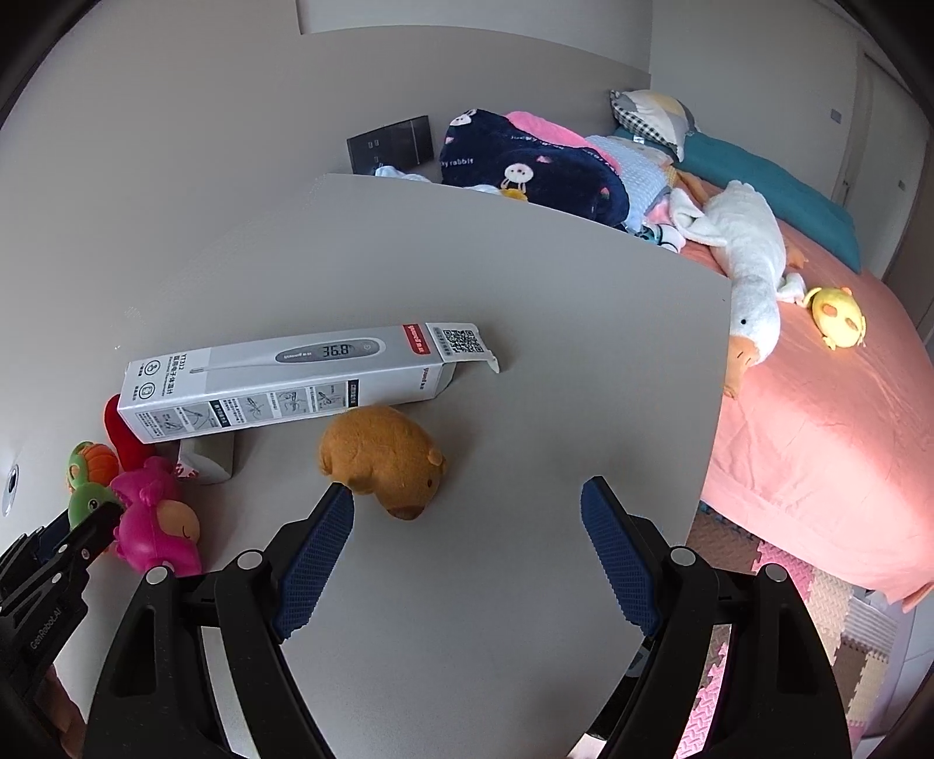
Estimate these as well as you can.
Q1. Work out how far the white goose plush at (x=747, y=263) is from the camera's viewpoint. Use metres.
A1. ~0.581 metres

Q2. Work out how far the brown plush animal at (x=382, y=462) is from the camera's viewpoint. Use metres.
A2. ~0.119 metres

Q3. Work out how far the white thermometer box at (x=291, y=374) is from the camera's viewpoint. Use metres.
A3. ~0.123 metres

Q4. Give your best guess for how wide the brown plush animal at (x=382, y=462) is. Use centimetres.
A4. ~4.5 centimetres

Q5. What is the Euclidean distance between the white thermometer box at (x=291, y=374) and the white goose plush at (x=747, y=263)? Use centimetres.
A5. ~87.4 centimetres

